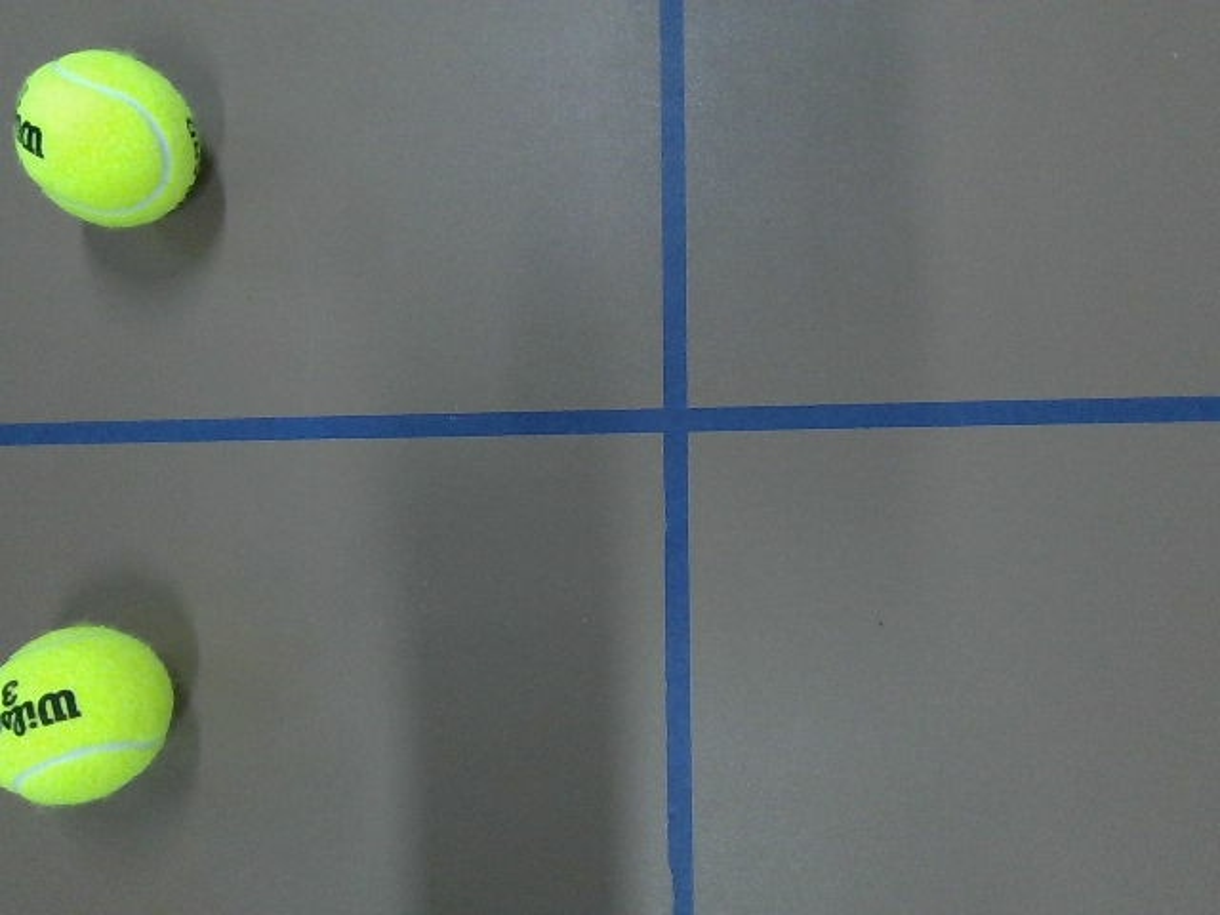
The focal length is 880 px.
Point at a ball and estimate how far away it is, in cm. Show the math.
Position in the image: (86, 691)
Endpoints: (86, 626), (86, 801)
Size in pixels = 801 - 626 = 175 px
Physical size: about 6.7 cm
Depth = focal length * physical size / size in pixels = 880 * 6.7 / 175 = 33.7 cm
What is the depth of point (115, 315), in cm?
39.7
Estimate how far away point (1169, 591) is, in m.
0.347
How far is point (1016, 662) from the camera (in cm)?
35.2
